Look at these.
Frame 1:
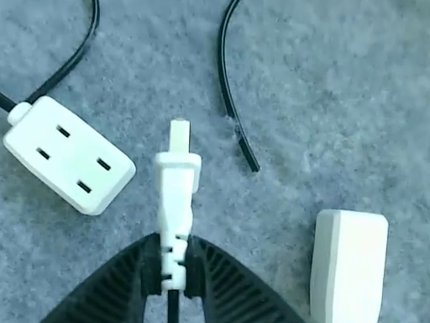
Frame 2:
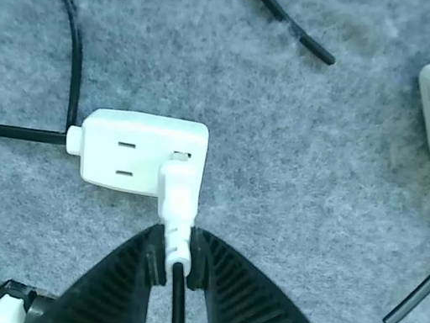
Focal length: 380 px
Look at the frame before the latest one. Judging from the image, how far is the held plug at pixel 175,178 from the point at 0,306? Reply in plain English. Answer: distance from the held plug at pixel 175,178 to the point at 0,306 is roughly 100 mm
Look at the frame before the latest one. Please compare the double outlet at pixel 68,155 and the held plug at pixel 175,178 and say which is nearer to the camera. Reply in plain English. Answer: Comparing the double outlet at pixel 68,155 with the held plug at pixel 175,178, the nearer to the camera is the held plug.
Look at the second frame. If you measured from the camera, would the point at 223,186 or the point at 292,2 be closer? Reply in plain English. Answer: Measured from the camera, the closer of the point at 223,186 and the point at 292,2 is the point at 292,2.
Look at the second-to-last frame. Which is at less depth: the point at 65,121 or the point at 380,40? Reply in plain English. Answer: In the depth comparison of the point at 65,121 and the point at 380,40, the closer one is the point at 65,121.
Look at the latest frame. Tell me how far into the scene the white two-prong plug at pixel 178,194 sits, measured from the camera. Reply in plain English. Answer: The white two-prong plug at pixel 178,194 sits 130 mm from the camera.
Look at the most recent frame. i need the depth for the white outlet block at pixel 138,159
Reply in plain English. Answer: From where the picture was taken, the white outlet block at pixel 138,159 is about 148 mm away.
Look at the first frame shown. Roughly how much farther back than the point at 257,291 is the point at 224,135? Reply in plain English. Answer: The depth offset of the point at 224,135 relative to the point at 257,291 is 80 mm.
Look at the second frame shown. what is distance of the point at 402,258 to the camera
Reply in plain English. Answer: The camera's distance to the point at 402,258 comes out to 180 mm.
